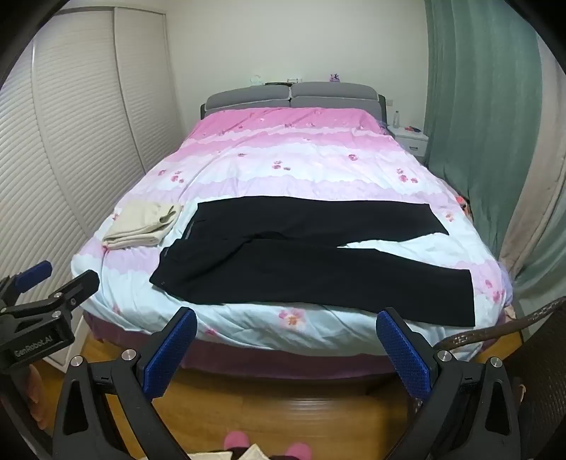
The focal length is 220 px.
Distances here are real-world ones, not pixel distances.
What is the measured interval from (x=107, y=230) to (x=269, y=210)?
2.223 feet

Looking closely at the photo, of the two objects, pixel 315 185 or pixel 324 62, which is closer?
pixel 315 185

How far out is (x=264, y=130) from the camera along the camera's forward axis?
135.7 cm

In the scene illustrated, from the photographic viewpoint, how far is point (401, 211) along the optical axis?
69.4cm

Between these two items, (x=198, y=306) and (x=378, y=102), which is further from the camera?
(x=378, y=102)

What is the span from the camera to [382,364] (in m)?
0.55

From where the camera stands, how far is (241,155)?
1.07 meters

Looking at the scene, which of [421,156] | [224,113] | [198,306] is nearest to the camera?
[198,306]

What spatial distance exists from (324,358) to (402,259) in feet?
1.13

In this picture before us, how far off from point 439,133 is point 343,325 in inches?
83.36

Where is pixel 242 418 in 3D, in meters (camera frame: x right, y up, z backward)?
(-0.185, -0.733, -0.669)

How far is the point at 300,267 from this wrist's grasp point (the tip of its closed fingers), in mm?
418

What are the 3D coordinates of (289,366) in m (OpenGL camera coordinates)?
(0.007, -0.358, -0.553)

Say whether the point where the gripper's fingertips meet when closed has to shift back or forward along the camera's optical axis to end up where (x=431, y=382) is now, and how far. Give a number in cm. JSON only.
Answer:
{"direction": "back", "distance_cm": 7.6}

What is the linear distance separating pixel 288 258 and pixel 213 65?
2.42m

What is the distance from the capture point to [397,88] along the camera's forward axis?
1.69 metres

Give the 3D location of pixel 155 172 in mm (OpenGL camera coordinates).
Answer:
(-794, 419, -1096)

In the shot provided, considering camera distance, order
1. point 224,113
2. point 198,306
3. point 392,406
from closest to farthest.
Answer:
point 198,306, point 392,406, point 224,113

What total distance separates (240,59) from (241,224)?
2.15 metres

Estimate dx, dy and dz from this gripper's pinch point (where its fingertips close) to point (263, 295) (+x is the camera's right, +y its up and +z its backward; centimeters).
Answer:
(-5.5, -8.9, -35.9)

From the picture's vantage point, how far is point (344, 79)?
1.75 metres

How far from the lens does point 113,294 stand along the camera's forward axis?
19.86 inches

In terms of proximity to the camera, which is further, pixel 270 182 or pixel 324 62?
pixel 324 62

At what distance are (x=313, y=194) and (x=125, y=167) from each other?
164.4cm

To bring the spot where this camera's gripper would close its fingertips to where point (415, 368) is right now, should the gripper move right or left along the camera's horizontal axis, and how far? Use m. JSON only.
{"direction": "right", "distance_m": 0.050}

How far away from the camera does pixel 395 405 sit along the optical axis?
65.0 cm

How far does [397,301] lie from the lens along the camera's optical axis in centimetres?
46.0
